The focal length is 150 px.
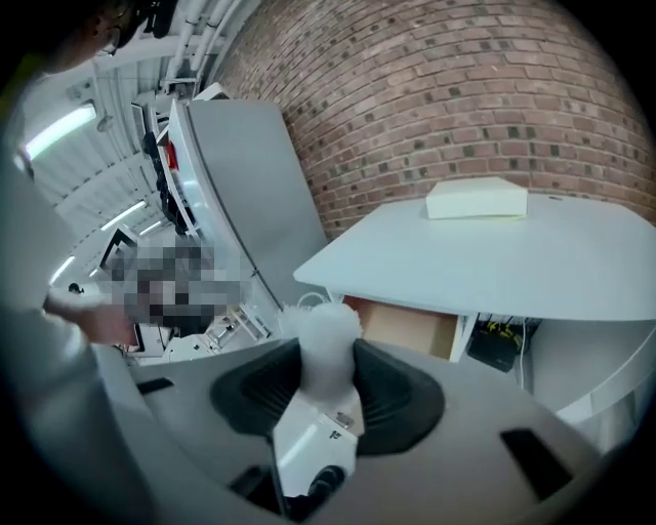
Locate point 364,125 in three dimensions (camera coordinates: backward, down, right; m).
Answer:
(-0.543, -0.614, 0.150)

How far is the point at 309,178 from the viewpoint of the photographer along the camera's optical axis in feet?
2.892

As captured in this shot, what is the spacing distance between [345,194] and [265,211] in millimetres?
431

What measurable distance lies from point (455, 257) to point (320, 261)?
0.892 ft

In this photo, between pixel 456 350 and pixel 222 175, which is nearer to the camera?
pixel 456 350

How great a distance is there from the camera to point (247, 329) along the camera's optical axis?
1121mm

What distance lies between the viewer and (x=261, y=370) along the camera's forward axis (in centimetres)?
6.2

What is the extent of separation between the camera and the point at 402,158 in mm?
545

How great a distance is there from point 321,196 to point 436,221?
72.3 centimetres

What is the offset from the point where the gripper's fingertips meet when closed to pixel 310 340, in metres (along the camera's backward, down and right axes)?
(0.004, 0.001, -0.008)

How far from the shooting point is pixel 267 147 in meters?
0.623

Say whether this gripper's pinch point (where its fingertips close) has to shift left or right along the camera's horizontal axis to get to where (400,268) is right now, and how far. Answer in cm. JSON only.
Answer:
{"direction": "right", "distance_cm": 12.1}

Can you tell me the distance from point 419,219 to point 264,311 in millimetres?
805

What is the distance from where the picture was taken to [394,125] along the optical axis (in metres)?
0.480

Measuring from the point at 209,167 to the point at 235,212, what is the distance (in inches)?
8.29

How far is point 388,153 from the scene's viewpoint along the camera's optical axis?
1.845 feet

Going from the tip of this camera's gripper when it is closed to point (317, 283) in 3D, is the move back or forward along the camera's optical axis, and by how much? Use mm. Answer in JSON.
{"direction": "forward", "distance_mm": 189}

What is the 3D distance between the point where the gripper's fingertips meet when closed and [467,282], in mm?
196

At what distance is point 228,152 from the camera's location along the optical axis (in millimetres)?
492

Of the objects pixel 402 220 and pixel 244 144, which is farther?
pixel 244 144

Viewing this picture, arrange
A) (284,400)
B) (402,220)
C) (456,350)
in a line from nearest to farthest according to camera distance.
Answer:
(284,400) < (456,350) < (402,220)

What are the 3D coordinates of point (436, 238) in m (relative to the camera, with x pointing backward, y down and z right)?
(-0.277, -0.052, 0.214)

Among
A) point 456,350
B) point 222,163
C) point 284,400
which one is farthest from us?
point 222,163

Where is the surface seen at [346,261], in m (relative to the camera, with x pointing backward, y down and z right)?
(-0.319, -0.004, 0.034)

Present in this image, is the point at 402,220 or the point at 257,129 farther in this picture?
the point at 257,129

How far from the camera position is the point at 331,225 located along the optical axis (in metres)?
0.989

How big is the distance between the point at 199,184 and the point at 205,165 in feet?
0.261
